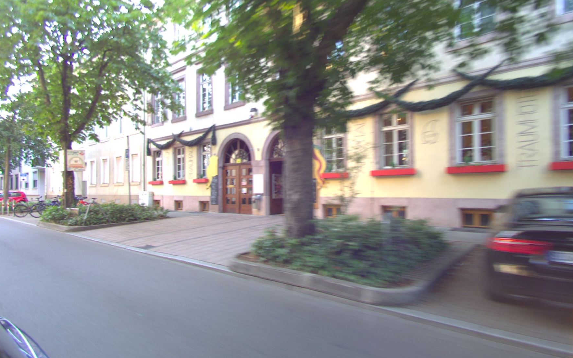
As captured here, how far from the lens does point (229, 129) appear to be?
52.9 ft

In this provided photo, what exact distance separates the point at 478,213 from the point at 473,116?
2.73 metres

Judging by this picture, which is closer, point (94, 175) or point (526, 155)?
point (526, 155)

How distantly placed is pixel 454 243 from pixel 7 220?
21.2 m

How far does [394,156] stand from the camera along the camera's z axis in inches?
427

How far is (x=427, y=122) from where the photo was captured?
33.0 ft

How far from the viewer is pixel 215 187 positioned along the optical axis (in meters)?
16.6

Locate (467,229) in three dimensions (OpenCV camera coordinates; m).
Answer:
(5.15, 1.39, 9.26)

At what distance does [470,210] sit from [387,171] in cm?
263

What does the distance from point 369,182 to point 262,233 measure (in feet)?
13.7

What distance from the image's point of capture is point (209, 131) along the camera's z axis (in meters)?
17.0

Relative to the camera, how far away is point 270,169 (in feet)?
48.4

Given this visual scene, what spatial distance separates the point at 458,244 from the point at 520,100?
4341 mm

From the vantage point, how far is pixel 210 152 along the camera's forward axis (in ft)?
56.3

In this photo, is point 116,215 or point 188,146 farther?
point 188,146

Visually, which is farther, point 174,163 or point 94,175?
point 94,175

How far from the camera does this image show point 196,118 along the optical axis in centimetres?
1783

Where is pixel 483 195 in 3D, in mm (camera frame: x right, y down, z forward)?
(5501, 451, 9101)

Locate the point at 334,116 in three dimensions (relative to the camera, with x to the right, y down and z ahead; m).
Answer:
(0.92, -1.17, 6.23)

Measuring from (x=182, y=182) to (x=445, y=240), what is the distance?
1480 cm

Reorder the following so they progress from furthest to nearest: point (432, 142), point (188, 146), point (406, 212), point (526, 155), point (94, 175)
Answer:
1. point (94, 175)
2. point (188, 146)
3. point (406, 212)
4. point (432, 142)
5. point (526, 155)

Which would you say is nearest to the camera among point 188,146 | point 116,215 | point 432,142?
point 432,142

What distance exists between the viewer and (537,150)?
8.36 m
